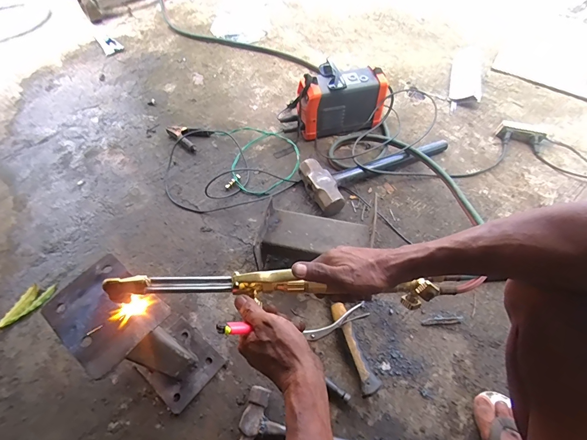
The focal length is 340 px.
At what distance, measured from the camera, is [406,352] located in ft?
2.18

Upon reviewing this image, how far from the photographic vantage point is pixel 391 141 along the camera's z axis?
3.139ft

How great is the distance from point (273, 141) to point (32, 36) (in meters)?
1.14

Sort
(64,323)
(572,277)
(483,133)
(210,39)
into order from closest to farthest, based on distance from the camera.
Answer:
(572,277), (64,323), (483,133), (210,39)

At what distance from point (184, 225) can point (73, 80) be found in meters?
0.81

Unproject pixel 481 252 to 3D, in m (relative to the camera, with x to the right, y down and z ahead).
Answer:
(0.199, 0.035, 0.359)

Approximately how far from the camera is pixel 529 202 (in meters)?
0.85

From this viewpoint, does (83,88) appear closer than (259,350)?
No

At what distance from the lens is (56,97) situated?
1.17m

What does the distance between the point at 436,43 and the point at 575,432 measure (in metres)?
1.43

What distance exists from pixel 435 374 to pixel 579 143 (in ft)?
2.82

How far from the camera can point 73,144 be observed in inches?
41.06

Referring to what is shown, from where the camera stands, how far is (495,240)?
350 millimetres

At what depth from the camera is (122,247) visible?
83.4 centimetres

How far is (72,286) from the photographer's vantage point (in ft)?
1.74

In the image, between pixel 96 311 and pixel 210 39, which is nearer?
pixel 96 311

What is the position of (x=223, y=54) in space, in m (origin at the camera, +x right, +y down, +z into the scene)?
(-0.261, -0.624, 1.275)

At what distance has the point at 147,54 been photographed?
4.293ft

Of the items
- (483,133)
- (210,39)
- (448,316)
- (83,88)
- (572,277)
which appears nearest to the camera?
(572,277)

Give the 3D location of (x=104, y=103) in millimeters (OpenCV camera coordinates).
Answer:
(-642, -397, 1150)

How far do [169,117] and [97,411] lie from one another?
2.722 ft

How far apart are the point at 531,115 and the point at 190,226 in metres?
1.13

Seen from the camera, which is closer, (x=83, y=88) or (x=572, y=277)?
(x=572, y=277)
